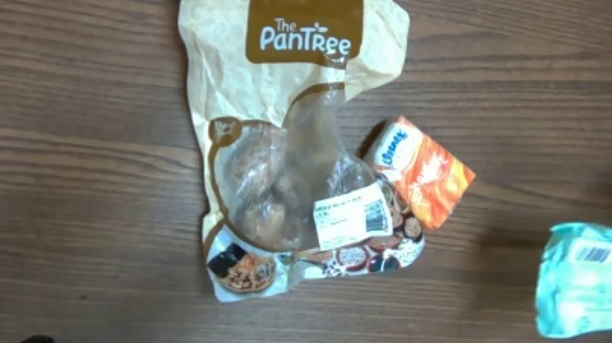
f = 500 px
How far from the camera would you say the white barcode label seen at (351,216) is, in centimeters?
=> Looks like 30.8 centimeters.
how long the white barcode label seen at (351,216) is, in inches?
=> around 1.8 inches
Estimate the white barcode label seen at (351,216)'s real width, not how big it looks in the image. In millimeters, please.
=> Best guess: 31 millimeters.
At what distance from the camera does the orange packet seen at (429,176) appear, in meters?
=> It's roughly 0.350 meters from the lens.
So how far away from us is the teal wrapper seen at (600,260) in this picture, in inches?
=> The camera is 12.1 inches from the teal wrapper seen at (600,260).
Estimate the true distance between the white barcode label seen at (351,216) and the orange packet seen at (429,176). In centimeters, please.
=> Just about 7.7 centimeters.
